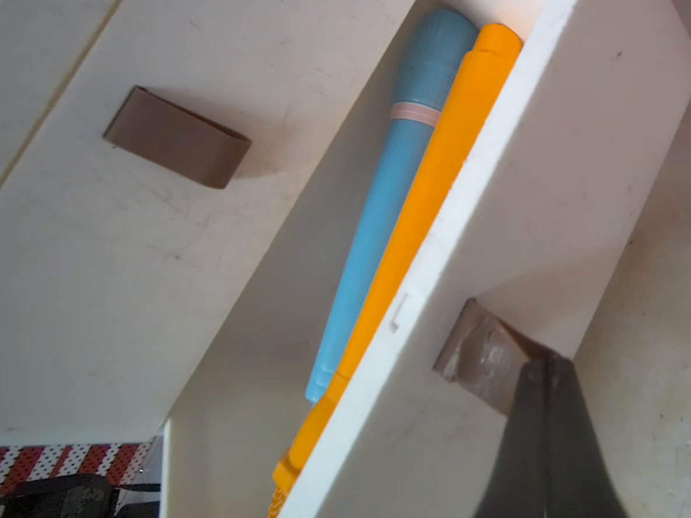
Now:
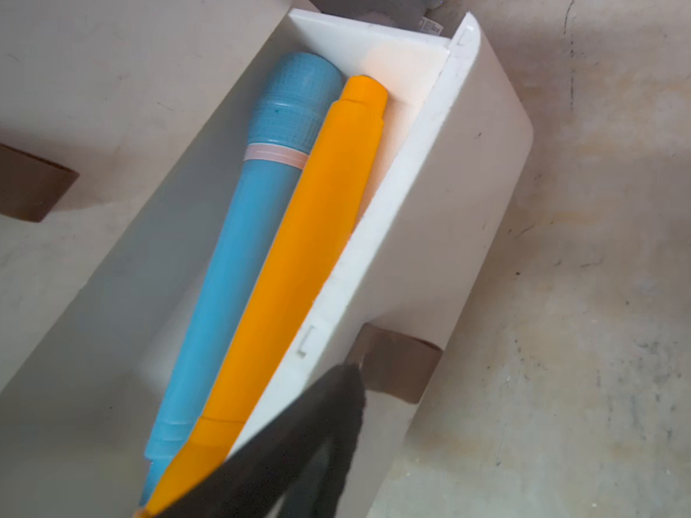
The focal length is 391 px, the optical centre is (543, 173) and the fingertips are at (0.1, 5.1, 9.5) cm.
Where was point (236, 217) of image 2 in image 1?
[379, 183]
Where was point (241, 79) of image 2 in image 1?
[393, 42]
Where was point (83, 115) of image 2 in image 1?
[252, 82]
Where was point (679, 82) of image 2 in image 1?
out of view
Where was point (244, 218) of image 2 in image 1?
[385, 184]
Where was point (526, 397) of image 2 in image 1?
out of view
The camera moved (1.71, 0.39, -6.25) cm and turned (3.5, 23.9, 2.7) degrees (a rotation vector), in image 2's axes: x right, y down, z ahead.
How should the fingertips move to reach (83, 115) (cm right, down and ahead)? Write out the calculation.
Match in image 1: (252, 82)
Lens distortion: small
Without the rotation = (252, 82) rotated by (-3.5, -23.9, -2.7) degrees = (-147, 86)
Shift in x = -147 - 83 = -230 px
Pixels from centre = -147 - 543 = -690 px
Depth = (focal length × move right - pixels from centre × move ahead) / shift = (391 × 1.71 - (-690) × (-6.25)) / (-230) = (668.61 - 4312.5) / (-230) = -3643.89 / (-230) = 15.8 cm
Right of the camera ≈ -18.7 cm
Down from the camera ≈ -2.2 cm
Offset = (right, down, depth) - fingertips = (-18.7, -2.2, 15.8) - (0.1, 5.1, 9.5) = (-18.8, -7.3, 6.3) cm
Between the fingers? no
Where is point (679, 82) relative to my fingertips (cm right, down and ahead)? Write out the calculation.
Match in image 1: out of view, so can't triangulate
Estimated depth ≈ 30.3 cm
Right of the camera ≈ 10.6 cm
Down from the camera ≈ -6.6 cm
Offset = (right, down, depth) - fingertips = (10.6, -6.6, 30.3) - (0.1, 5.1, 9.5) = (10.5, -11.7, 20.8) cm
Between the fingers? no
